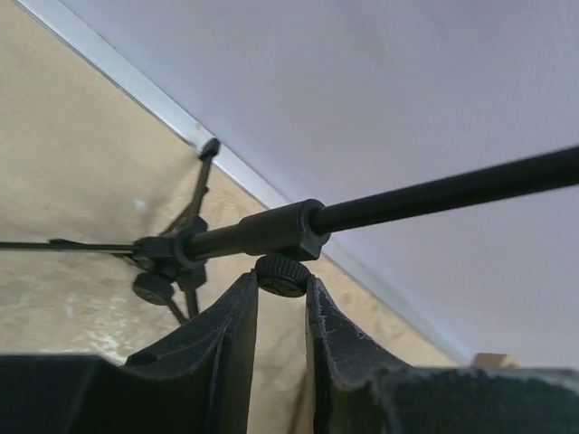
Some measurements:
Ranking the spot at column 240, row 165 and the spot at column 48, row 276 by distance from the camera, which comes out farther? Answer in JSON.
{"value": "spot at column 240, row 165"}
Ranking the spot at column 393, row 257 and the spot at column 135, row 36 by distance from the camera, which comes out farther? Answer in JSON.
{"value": "spot at column 393, row 257"}
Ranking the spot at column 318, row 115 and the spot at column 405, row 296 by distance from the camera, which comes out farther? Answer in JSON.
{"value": "spot at column 405, row 296"}
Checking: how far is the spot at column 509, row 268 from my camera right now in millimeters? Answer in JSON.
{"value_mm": 372}
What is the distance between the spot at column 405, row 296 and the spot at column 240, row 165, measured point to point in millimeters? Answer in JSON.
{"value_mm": 290}
